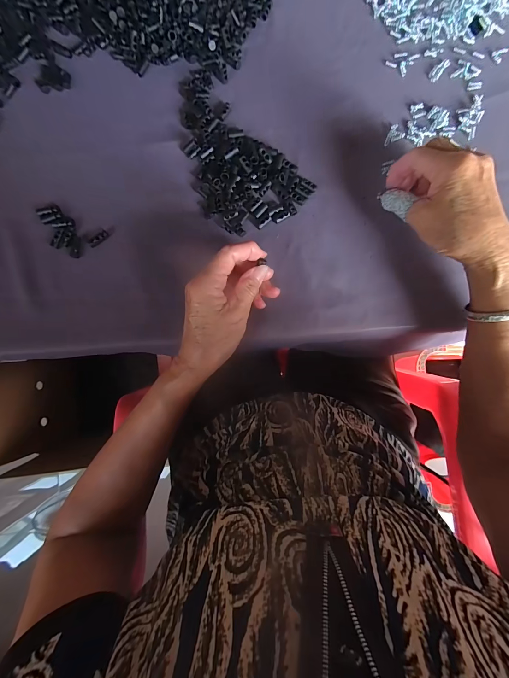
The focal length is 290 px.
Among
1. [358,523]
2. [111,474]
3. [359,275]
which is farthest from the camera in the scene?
[359,275]

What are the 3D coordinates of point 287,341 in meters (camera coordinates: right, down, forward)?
(0.039, 0.002, 0.339)

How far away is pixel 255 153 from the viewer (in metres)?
0.324

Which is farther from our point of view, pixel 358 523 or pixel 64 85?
pixel 64 85

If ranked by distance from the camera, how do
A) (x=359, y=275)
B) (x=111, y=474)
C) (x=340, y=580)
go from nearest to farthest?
(x=340, y=580), (x=111, y=474), (x=359, y=275)

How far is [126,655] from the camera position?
174 millimetres

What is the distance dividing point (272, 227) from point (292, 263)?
4.8cm

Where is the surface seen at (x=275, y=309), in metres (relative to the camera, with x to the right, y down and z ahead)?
(0.025, -0.034, 0.328)

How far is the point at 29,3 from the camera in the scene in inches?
13.49

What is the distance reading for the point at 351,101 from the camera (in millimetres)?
335

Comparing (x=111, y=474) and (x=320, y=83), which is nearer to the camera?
(x=111, y=474)

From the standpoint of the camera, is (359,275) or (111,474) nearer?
(111,474)

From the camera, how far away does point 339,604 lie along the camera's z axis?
17.2 centimetres

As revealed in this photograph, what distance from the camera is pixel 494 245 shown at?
0.237m

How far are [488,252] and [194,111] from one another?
0.345 m

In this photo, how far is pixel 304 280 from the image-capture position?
326 mm

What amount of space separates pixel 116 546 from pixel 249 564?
151 mm

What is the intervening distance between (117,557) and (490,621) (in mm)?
286

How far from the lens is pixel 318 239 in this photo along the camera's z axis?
0.329m

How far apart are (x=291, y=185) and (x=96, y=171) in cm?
23.7

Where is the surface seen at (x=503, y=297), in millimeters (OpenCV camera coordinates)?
(216, -36, 248)

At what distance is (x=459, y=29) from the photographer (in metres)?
0.329

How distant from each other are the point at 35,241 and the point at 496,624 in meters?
0.523
